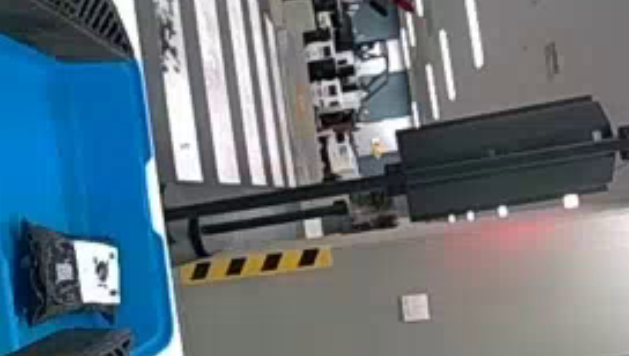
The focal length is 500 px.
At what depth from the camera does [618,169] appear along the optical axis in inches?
134.30

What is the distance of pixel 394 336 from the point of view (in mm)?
2442

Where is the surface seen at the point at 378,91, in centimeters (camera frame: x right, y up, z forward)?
(106.0, 144.7, 845.3)

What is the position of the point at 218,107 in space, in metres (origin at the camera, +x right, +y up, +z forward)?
(-0.700, 0.512, 3.676)

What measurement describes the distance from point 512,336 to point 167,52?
2.357 metres

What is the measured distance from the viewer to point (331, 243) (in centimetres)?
260.2

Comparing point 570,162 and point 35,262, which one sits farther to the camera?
point 570,162

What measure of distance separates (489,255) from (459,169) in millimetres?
876

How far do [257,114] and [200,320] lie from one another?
2.751m

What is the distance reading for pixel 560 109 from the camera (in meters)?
1.775

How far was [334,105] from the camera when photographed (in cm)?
843.8

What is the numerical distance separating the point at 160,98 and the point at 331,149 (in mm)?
5955

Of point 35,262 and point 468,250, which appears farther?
point 468,250

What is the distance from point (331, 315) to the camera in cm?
248.3

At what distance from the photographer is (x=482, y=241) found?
2414mm

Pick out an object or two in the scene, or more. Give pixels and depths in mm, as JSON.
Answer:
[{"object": "pillar", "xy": [556, 299], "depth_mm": 2357}]

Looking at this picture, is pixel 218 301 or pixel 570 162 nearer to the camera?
pixel 570 162

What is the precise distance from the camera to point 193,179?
2.956 meters
